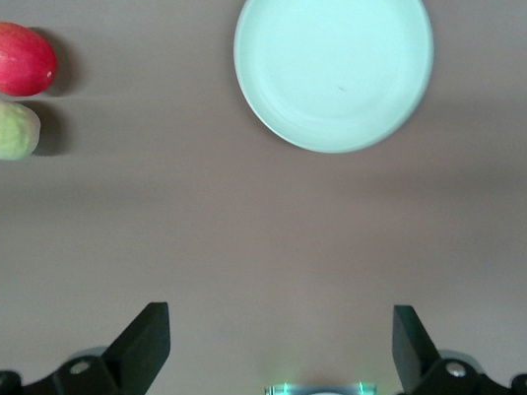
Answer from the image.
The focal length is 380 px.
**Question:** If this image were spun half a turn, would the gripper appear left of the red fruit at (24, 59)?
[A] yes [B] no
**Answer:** [A]

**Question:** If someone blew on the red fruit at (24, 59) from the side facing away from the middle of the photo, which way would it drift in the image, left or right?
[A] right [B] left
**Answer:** [A]

